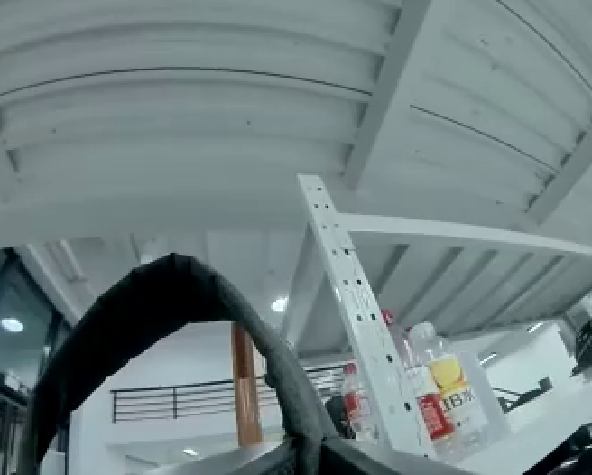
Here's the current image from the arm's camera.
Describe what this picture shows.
An upward-tilted view shows a dark curved loop in front of white metal shelving with plastic bottles on it, with a railing and an orange-brown pillar in the background.
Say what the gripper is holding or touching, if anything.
A dark, curved, strap-like loop rises right by the gripper, but it's unclear whether the gripper is holding it.
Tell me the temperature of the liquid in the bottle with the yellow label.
Can't tell from a photo.
If you stretched a string from the point at (222,253) straight to the white shelf at (338,275), how long would it be?
342.5 centimetres or so.
Depth of the point at (553,168) minus depth of the point at (564,288)?
The point at (553,168) sits 83.5 centimetres further back.
how far is it the point at (553,168) to the point at (421,224)
Roughly 240.4 centimetres in a straight line.
